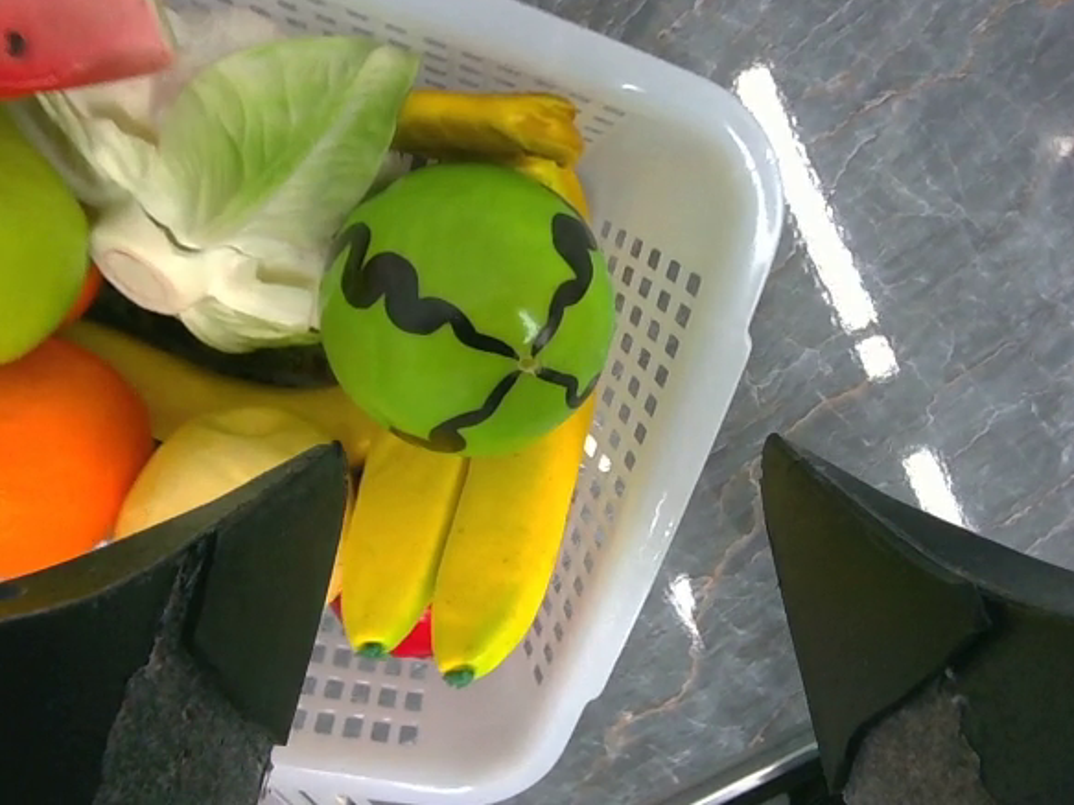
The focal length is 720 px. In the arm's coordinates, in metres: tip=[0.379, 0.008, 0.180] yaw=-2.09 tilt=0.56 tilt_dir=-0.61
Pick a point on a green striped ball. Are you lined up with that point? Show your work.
Green striped ball: at (466, 308)
Spot straight below the gripper: (543, 388)
Offset right in the picture ≈ -0.019 m
Offset up in the picture ≈ 0.023 m
Picture right, in the arm's axes = (cos(yaw), sin(yaw)) = (cos(-2.09), sin(-2.09)) = (-0.496, -0.868)
Picture up, in the arm's axes = (-sin(yaw), cos(yaw)) = (0.868, -0.496)
Move = offset right * picture right + offset up * picture up = -0.019 * (-0.496, -0.868) + 0.023 * (0.868, -0.496) = (0.029, 0.005) m
New position = tip + move = (0.379, 0.008) + (0.029, 0.005) = (0.408, 0.013) m
Distance to move = sqrt(0.029^2 + 0.005^2) = 0.029 m
Lined up (within 0.02 m)? 0.029 >= 0.02, so no
